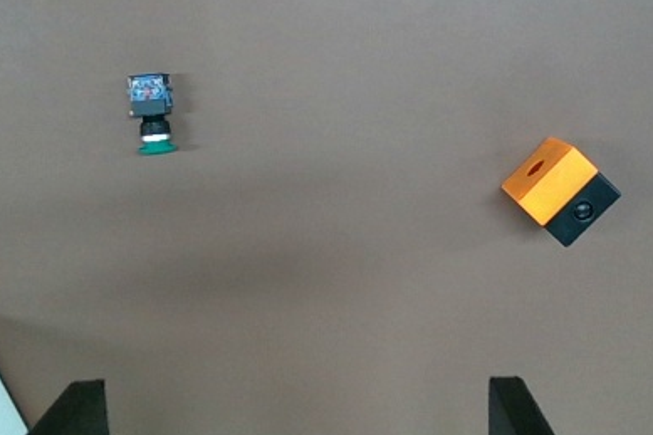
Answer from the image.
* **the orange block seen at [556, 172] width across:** 71 millimeters
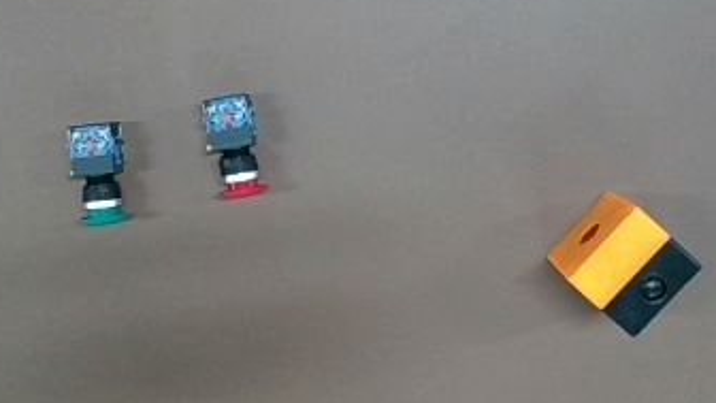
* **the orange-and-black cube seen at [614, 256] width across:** 87 millimeters
